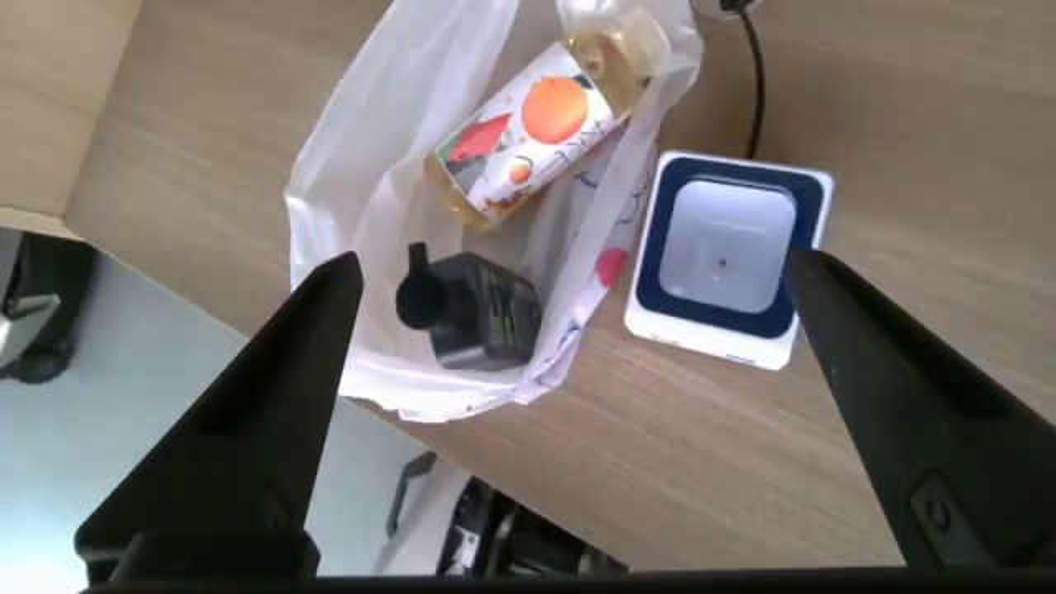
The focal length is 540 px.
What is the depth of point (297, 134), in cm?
48.4
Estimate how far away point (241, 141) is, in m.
0.507
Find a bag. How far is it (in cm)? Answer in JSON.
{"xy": [339, 197], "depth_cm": 38.1}
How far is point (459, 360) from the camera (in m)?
0.300
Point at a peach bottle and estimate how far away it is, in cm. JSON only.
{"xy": [528, 134], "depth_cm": 34.1}
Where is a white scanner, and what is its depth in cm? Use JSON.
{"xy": [725, 256], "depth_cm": 29.3}
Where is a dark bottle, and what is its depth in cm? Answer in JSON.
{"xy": [476, 309], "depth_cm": 28.9}
